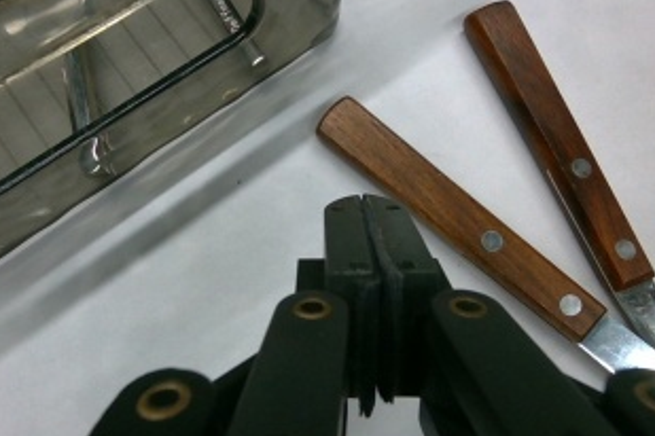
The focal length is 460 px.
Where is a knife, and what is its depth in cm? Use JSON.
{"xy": [497, 34], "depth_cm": 14.7}
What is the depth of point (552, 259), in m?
0.14
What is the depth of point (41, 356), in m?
0.13
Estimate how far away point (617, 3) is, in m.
0.16
